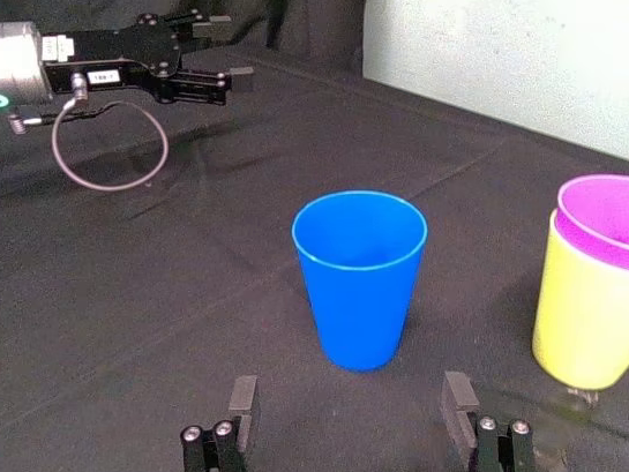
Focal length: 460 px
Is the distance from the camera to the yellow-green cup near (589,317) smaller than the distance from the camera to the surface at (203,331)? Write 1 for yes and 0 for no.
1
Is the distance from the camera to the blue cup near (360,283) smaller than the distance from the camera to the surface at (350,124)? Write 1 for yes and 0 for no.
1
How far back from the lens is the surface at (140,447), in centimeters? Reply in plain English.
Measured from the camera, the surface at (140,447) is 21.9 centimeters away.
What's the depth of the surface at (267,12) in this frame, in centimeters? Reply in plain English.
From the viewpoint of this photo, the surface at (267,12) is 82.7 centimeters away.
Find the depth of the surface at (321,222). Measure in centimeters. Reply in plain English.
Along the camera's viewing axis, the surface at (321,222) is 24.2 centimeters out.
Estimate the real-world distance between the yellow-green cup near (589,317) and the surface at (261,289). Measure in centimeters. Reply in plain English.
Going straight from the yellow-green cup near (589,317) to the surface at (261,289) covers 19.1 centimeters.
